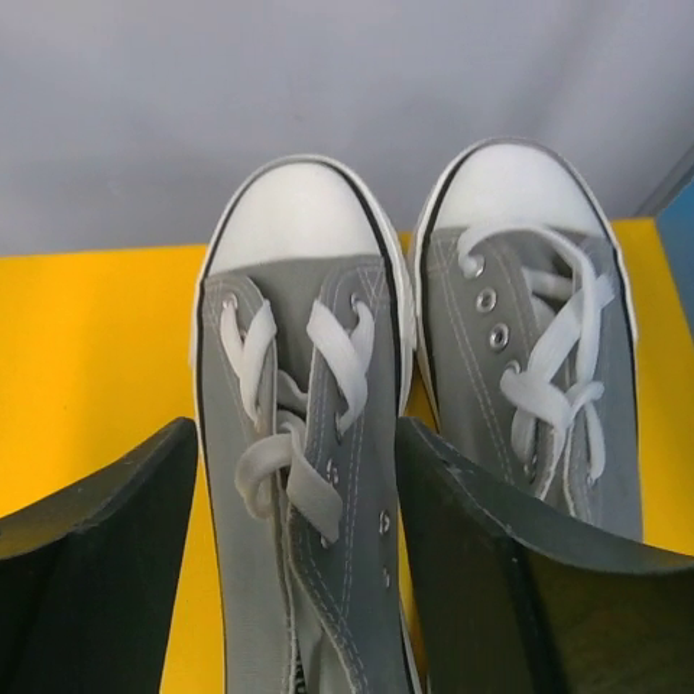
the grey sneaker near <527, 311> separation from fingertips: 8.9 cm.
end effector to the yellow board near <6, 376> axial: 7.4 cm.
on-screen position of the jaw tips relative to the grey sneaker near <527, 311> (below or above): Below.
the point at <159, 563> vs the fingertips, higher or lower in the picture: Lower.
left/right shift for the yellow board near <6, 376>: Left 13.2 cm.
